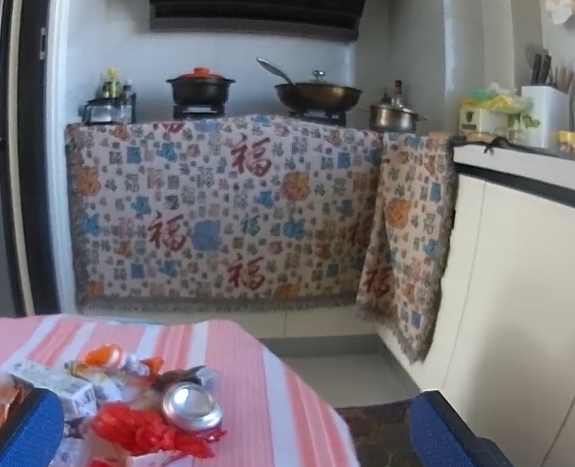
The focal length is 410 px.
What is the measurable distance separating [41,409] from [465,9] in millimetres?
1713

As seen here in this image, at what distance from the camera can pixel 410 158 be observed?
1.179 metres

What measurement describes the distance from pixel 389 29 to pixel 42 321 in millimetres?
1860

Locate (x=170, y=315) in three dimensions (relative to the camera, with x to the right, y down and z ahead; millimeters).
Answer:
(-376, 262, 1272)

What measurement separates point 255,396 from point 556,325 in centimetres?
57.5

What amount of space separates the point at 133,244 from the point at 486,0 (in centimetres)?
157.9

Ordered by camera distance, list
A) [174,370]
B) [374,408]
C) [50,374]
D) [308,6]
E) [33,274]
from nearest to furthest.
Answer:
[50,374] < [174,370] < [33,274] < [374,408] < [308,6]

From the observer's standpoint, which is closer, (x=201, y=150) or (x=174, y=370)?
(x=174, y=370)

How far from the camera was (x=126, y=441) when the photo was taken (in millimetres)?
335

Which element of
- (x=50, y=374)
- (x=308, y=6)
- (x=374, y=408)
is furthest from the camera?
(x=308, y=6)

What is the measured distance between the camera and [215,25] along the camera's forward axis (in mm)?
1626

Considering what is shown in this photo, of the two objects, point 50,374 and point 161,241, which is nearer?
point 50,374

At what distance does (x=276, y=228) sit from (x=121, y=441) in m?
0.962

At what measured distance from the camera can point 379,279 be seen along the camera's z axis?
51.27 inches

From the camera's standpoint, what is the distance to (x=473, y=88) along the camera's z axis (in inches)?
54.57

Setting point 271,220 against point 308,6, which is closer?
point 271,220

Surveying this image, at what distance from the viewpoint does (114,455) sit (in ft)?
1.104

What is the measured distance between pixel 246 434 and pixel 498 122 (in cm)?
126.9

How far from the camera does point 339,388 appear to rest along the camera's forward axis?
1.302 m

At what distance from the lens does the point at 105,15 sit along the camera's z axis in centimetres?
149.3

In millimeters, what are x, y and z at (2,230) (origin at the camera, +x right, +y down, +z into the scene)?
(-875, -31, 1057)

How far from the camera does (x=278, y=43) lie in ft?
5.639

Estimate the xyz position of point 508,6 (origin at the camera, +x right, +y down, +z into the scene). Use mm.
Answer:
(822, -830, 1175)
